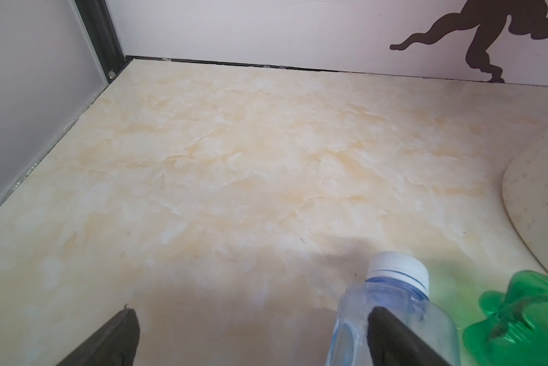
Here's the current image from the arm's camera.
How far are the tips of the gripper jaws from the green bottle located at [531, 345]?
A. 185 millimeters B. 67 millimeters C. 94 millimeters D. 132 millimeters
D.
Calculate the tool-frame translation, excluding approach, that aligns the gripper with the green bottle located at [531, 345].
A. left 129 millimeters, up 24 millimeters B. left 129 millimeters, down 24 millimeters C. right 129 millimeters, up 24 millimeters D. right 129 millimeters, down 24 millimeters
D.
